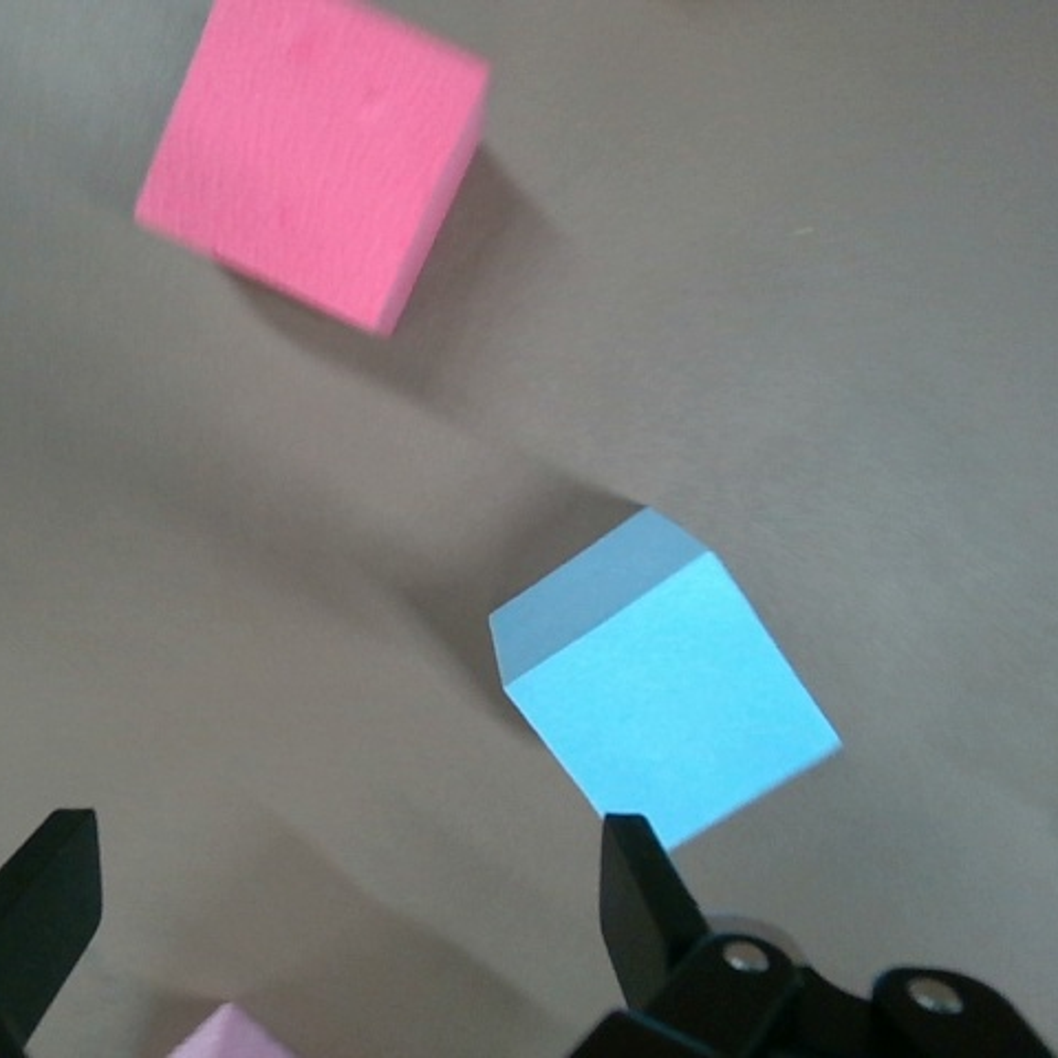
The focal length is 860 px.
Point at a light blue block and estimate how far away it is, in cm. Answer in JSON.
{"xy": [644, 671], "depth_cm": 20.1}
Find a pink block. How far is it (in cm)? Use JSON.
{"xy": [320, 137], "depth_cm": 18.1}
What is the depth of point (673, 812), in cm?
20.8
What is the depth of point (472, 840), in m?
0.278
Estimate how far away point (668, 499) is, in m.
0.254
